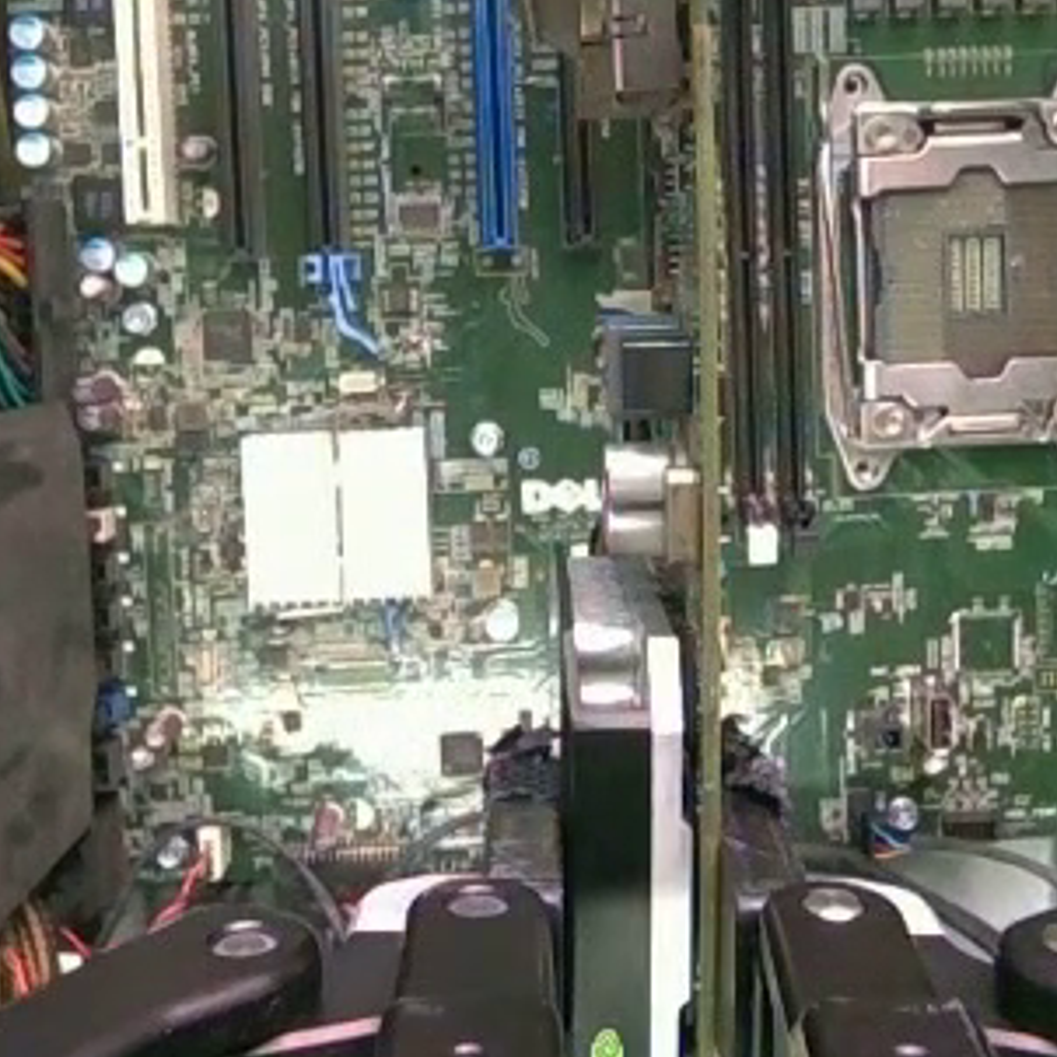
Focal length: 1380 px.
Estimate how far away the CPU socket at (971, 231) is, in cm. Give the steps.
Physical span ≈ 8.2 cm
Endpoints: (968, 106), (977, 442)
Span in the image = √((977 − 968)² + (442 − 106)²) = 336 px
Depth = focal length × physical span / span in the image = 1380 × 8.2 / 336 = 33.7 cm
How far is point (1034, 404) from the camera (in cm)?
33.8
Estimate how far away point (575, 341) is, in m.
0.34
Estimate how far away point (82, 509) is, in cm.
31.3
